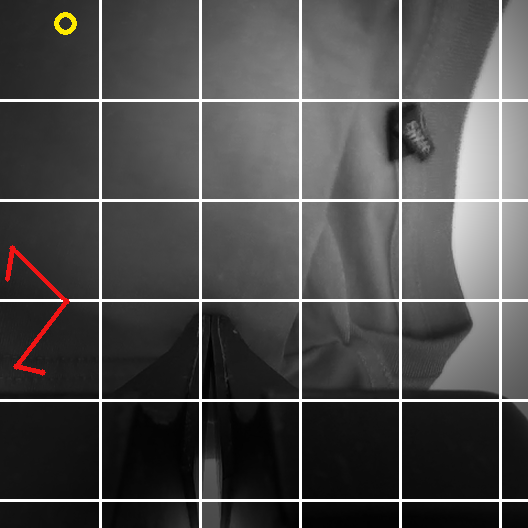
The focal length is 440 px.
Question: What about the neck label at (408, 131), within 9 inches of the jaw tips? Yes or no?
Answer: yes

